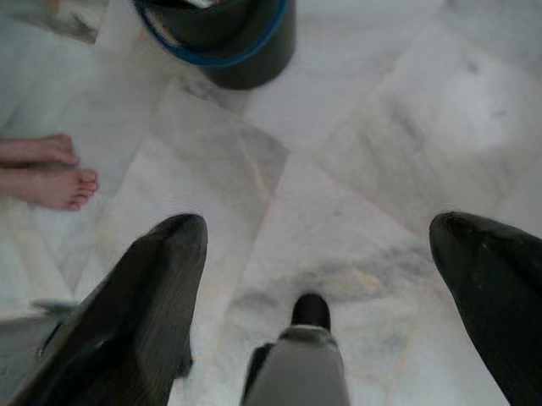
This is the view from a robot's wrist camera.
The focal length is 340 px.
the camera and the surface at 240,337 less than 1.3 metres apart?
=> Yes.
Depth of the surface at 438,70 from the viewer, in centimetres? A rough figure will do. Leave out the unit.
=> 65
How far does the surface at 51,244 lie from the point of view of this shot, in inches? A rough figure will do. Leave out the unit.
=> 29
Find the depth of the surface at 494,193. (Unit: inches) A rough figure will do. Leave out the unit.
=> 23
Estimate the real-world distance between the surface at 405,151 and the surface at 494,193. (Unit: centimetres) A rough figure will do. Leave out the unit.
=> 17
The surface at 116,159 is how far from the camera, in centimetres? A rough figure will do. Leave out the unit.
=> 75
